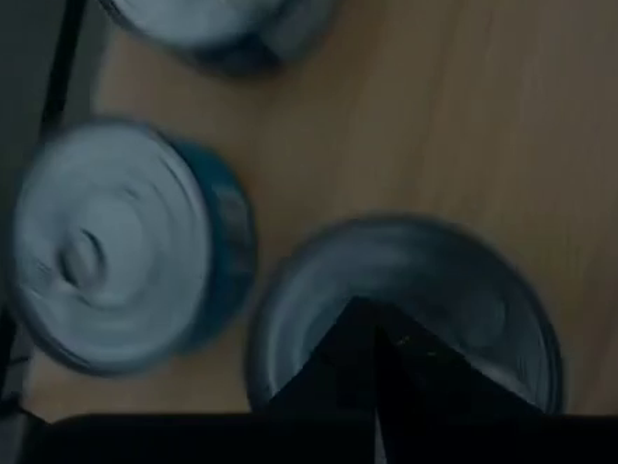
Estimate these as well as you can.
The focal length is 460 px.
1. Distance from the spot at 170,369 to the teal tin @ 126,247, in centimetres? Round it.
~6 cm
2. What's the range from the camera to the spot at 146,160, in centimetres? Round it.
~14 cm
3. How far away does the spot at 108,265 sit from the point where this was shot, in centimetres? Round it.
~15 cm
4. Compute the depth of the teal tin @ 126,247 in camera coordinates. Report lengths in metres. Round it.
~0.14 m
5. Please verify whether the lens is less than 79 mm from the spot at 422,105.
no
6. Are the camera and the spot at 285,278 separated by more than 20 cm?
no
